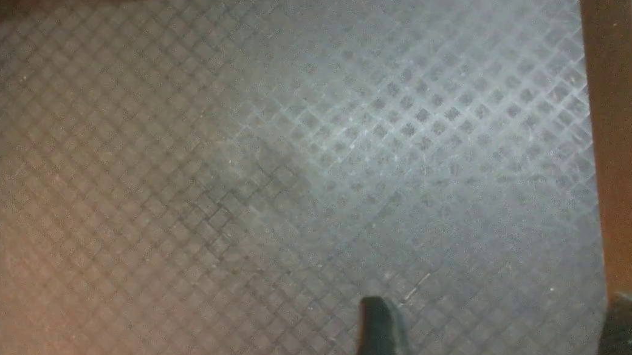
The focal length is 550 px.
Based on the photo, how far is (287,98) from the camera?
29.6 cm

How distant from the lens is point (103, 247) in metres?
0.30

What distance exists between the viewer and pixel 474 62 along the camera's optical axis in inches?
11.26

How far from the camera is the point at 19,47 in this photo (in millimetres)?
319

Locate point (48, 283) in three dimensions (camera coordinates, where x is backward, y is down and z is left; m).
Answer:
(-0.298, 0.058, 0.147)

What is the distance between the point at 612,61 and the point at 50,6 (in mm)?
301

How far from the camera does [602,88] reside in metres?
0.27

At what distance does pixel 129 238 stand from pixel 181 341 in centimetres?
6.2

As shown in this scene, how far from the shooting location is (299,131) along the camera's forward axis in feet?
0.96

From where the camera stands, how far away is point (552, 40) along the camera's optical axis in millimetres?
281

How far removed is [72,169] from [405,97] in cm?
18.7

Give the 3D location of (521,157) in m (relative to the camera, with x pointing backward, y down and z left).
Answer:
(-0.277, -0.010, -0.102)

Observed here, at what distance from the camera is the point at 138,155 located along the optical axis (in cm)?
30.2

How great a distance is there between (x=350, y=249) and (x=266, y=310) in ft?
0.18

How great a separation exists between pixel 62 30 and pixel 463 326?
0.896ft

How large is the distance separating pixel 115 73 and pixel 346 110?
13.2 cm

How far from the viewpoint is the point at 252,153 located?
0.29m

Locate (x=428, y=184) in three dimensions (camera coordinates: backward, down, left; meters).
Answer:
(-0.281, 0.004, -0.057)
